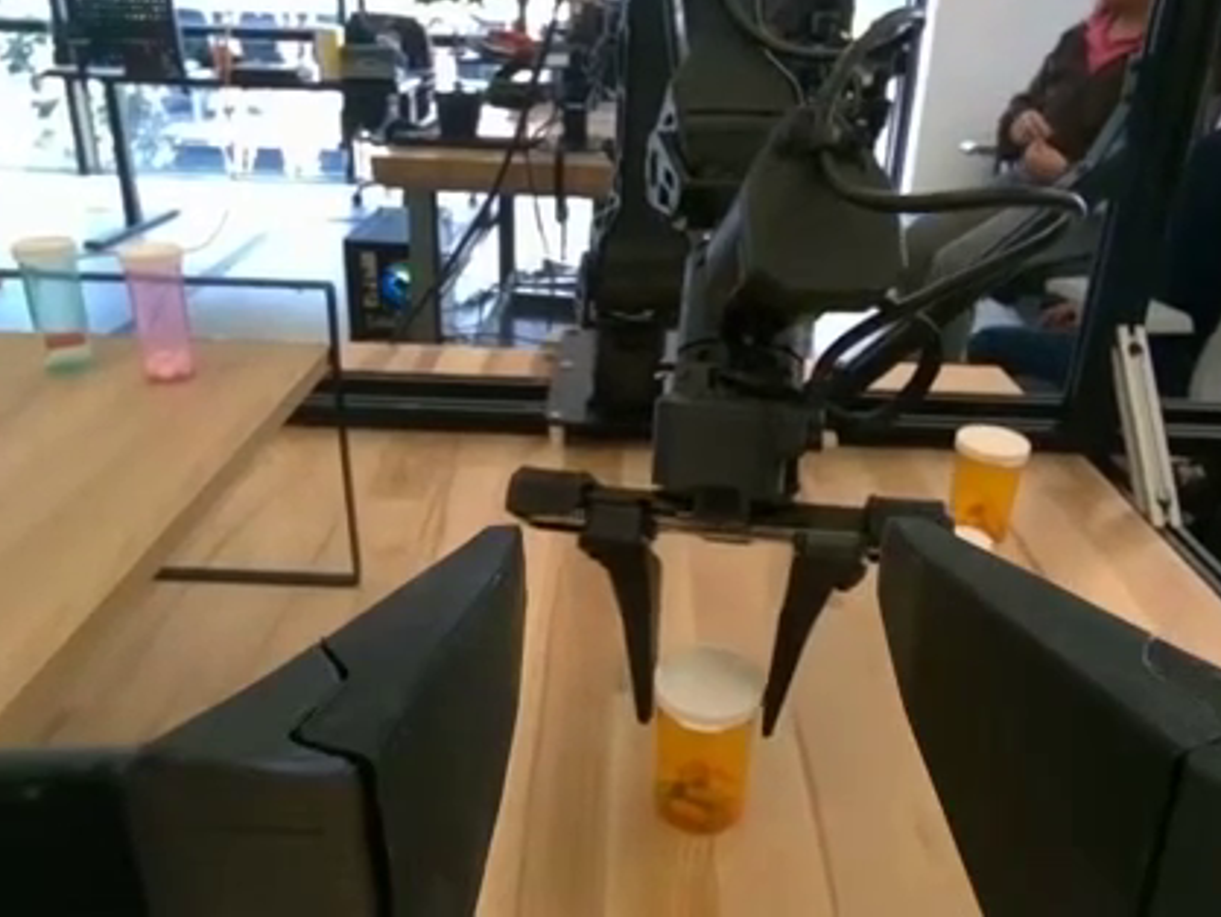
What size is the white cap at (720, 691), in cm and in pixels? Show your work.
Actual size ≈ 4.3 cm
Endpoints: (655, 678), (761, 700)
Size in pixels = √((761 - 655)² + (700 - 678)²) = 108 px
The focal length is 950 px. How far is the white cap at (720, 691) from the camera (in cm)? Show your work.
Depth = focal length · actual size / size in pixels = 950 · 4.3 / 108 = 37.8 cm
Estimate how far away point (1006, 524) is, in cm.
62.2
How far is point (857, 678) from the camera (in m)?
0.492
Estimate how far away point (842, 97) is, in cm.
34.8
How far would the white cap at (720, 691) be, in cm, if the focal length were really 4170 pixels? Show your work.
Depth = focal length · actual size / size in pixels = 4170 · 4.3 / 108 = 166.0 cm
